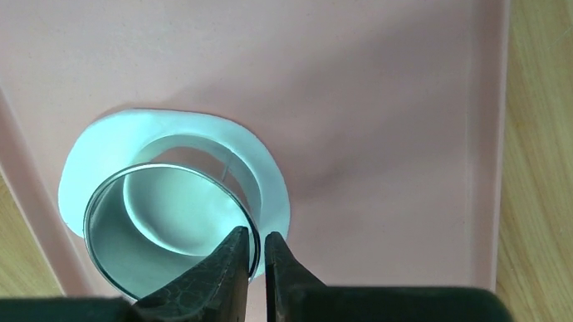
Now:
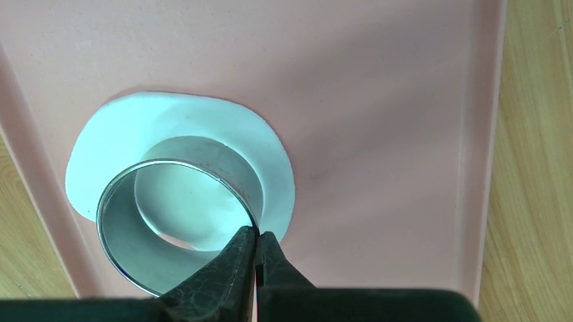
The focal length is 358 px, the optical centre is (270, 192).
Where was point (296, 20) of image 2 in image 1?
[283, 29]
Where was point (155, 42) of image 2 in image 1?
[140, 58]
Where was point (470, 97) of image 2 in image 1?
[475, 104]
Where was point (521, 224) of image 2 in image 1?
[540, 239]
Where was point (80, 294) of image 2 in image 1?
hidden
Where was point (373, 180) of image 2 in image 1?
[372, 195]
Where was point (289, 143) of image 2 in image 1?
[281, 157]
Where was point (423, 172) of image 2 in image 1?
[427, 185]
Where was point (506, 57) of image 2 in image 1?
[514, 60]
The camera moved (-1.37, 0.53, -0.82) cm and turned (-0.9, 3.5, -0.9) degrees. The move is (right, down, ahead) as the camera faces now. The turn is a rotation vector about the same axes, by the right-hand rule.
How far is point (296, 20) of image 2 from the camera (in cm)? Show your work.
Same point in image 1: (283, 29)
Lens distortion: small
Corrected for the turn = (283, 29) rotated by (0.9, -3.5, 0.9) degrees = (264, 22)
Shift in x = 264 - 296 = -32 px
Pixels from centre = 264 - 270 = -6 px
Depth = (focal length × move right - pixels from centre × move ahead) / shift = (358 × (-1.37) - (-6) × (-0.82)) / (-32) = (-490.46 - 4.92) / (-32) = -495.38 / (-32) = 15.5 cm
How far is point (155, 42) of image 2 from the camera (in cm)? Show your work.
Same point in image 1: (140, 58)
Lens distortion: small
Corrected for the turn = (140, 58) rotated by (0.9, -3.5, 0.9) degrees = (116, 46)
Shift in x = 116 - 155 = -39 px
Pixels from centre = 116 - 270 = -154 px
Depth = (focal length × move right - pixels from centre × move ahead) / shift = (358 × (-1.37) - (-154) × (-0.82)) / (-39) = (-490.46 - 126.28) / (-39) = -616.74 / (-39) = 15.8 cm
